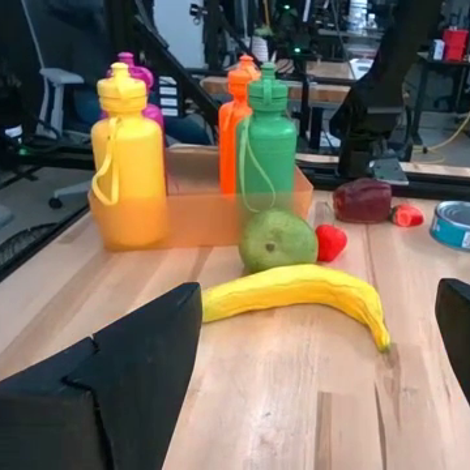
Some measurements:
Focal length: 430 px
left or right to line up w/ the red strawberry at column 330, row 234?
Going by the photo, right.
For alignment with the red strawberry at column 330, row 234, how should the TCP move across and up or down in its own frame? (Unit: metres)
The gripper should go 0.036 m to the right and 0.118 m down.
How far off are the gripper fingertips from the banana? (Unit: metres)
My estimate: 0.286 m.
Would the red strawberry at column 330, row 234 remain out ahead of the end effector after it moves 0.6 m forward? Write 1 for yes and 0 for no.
0
